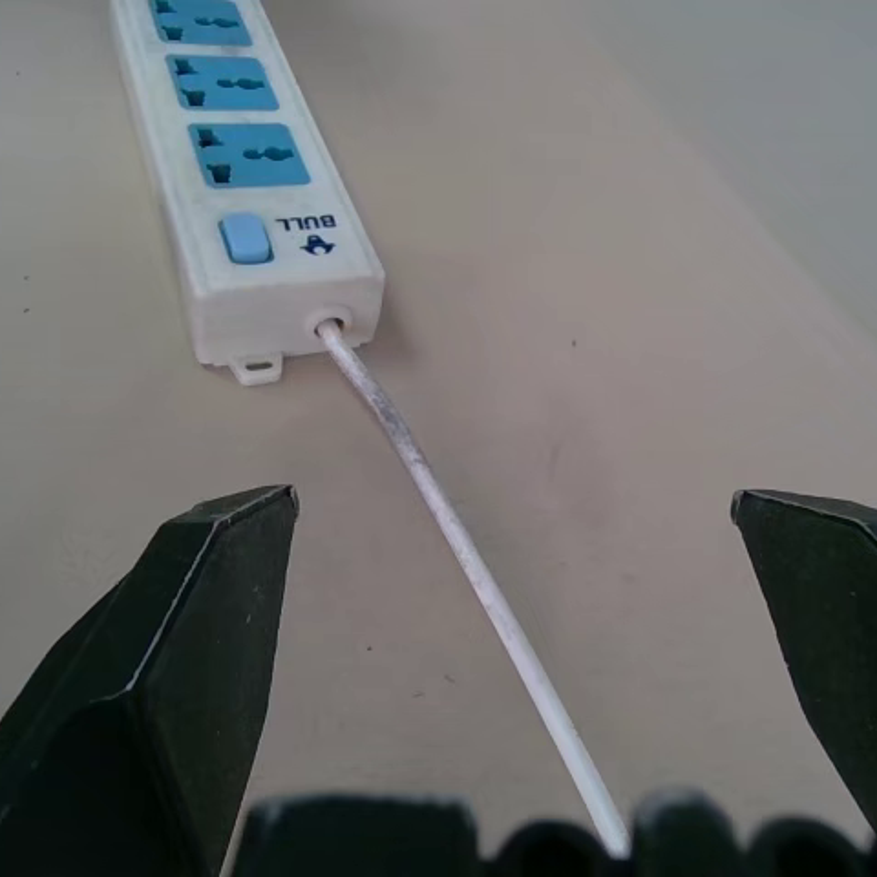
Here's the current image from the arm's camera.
Query: Estimate how far from the lens the small blue switch at (247,240) is. A rough figure will do.
Result: 8 in.
